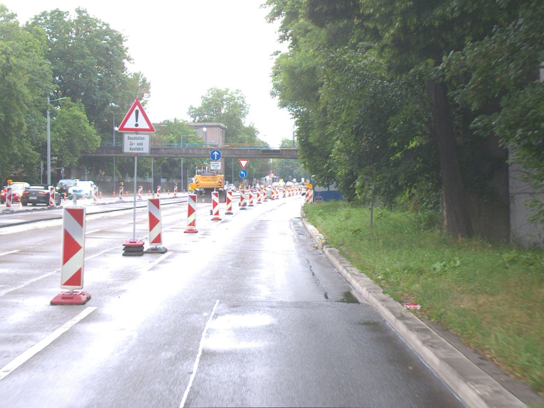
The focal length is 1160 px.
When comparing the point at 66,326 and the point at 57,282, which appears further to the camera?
the point at 57,282

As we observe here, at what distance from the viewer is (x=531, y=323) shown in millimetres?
10734

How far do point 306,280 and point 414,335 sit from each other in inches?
297

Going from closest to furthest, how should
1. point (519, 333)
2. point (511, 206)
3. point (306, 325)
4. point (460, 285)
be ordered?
point (519, 333) < point (306, 325) < point (460, 285) < point (511, 206)

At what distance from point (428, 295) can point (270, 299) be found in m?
2.88

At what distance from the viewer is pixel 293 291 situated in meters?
17.1

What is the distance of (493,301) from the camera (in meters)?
12.9

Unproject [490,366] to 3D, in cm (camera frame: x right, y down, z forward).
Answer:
(174, 128, 927)

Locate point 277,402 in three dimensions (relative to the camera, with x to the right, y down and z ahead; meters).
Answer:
(0.04, 1.41, 8.35)

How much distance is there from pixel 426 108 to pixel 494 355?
1278 centimetres

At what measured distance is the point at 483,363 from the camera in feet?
30.9

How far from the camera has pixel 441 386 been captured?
355 inches

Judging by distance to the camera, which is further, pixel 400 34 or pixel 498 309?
pixel 400 34

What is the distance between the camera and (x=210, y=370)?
9.92 m

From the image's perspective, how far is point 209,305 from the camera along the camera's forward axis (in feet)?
49.7

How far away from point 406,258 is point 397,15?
14.3 ft

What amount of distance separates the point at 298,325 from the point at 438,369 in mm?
3364

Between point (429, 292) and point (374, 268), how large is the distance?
194 inches

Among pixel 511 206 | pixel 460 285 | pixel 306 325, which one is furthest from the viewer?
pixel 511 206

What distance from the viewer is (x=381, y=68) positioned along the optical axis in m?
26.0

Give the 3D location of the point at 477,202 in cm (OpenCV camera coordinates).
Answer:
(449, -3, 2539)

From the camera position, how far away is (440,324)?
1182 cm

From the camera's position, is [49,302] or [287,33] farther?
[287,33]
